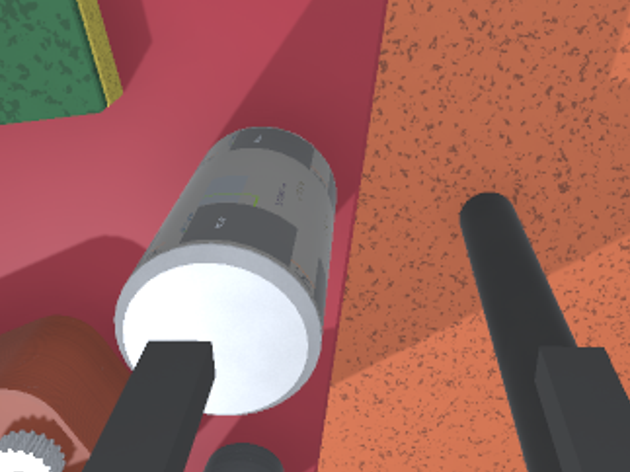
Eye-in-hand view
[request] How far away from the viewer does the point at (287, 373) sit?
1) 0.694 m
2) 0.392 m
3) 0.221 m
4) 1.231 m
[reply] 3
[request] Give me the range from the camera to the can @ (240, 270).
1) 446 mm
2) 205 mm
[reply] 2
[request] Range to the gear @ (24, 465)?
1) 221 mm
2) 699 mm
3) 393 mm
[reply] 3
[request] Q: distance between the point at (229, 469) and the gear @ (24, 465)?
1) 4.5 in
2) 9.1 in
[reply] 1
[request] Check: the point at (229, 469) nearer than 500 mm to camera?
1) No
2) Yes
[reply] 2
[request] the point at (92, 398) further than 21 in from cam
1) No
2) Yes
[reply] 1
